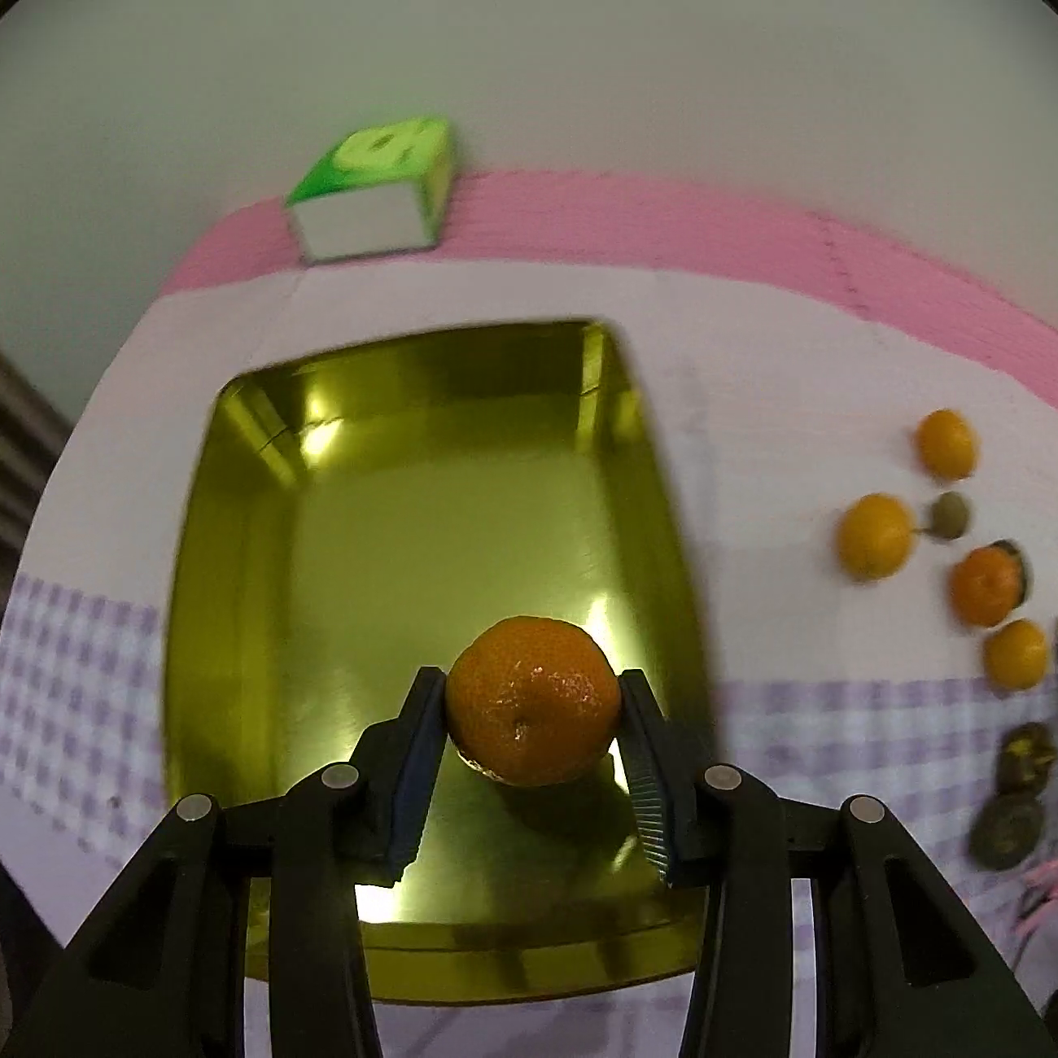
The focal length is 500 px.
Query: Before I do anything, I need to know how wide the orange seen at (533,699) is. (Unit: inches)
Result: Approximately 1.5 inches.
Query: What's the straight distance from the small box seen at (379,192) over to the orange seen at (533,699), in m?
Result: Looks like 0.307 metres.
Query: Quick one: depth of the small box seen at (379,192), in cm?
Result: Around 24.3 centimetres.
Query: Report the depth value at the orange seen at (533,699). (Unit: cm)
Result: The orange seen at (533,699) sits about 9.9 centimetres away.
